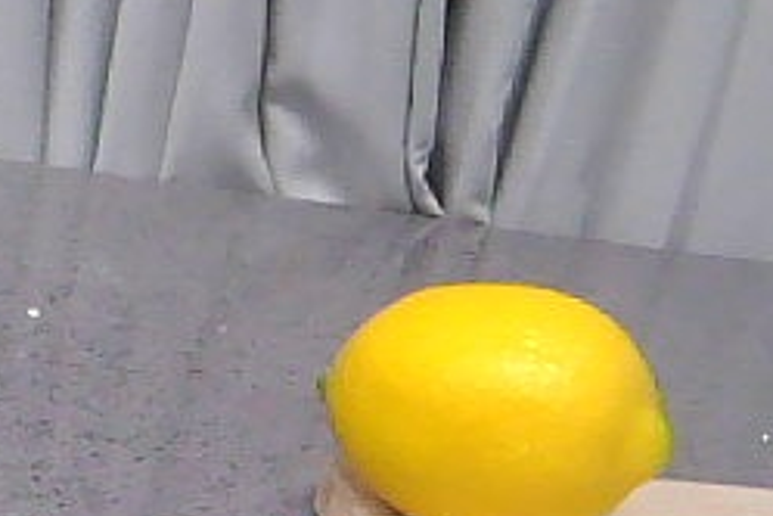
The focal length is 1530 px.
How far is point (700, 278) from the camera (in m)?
0.77
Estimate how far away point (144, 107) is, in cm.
73.9
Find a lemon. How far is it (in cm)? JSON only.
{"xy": [498, 408], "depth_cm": 37.1}
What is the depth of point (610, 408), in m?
0.37
